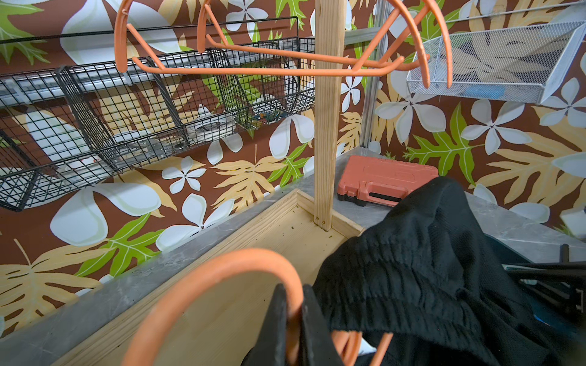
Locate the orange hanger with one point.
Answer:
(203,275)

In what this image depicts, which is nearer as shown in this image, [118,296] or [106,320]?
[106,320]

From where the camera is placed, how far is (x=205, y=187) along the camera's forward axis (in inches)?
22.15

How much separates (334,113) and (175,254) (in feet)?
1.64

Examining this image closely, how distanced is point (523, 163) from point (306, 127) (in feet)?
1.95

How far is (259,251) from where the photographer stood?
72 millimetres

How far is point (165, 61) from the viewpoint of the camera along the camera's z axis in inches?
14.81

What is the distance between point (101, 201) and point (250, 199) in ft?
1.18

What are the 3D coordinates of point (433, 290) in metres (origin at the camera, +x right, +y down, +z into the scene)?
(0.075, 0.054, 0.108)

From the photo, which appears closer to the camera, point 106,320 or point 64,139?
point 64,139

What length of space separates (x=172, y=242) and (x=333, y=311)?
59.5cm

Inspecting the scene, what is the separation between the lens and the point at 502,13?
470mm

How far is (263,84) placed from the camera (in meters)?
0.54

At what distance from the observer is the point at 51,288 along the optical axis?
0.44m

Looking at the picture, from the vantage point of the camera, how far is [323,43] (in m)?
0.32

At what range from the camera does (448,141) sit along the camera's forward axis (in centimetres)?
66.6

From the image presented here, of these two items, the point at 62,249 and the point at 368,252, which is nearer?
the point at 368,252

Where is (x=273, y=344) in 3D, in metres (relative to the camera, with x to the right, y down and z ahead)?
(-0.005, 0.046, 0.062)
